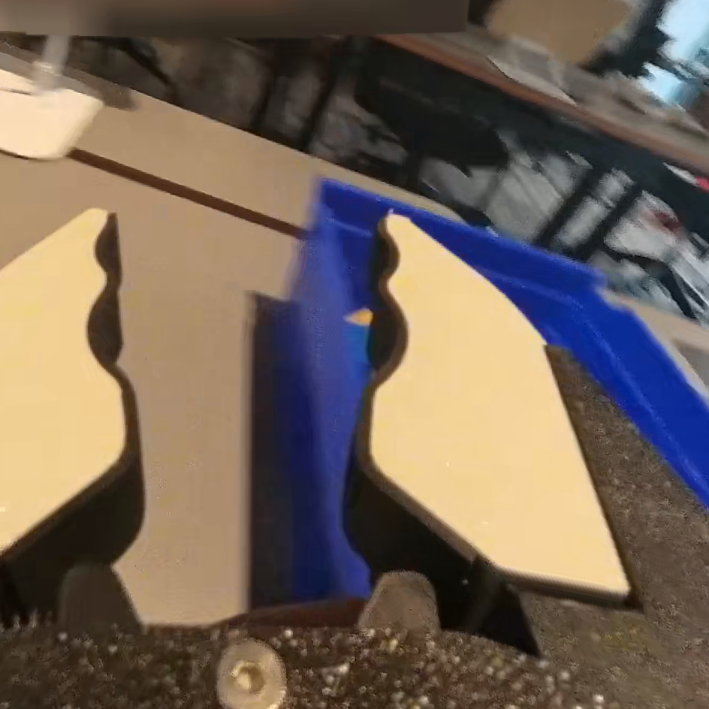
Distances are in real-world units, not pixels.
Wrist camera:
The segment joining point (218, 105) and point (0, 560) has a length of 2845 millimetres.
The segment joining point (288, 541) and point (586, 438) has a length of 242 millimetres.
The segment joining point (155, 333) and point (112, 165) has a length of 188 millimetres.
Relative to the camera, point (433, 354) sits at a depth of 90 millimetres.
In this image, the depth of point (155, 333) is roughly 349 millimetres.
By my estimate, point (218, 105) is 2569 millimetres from the camera.
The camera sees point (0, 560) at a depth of 59 millimetres.
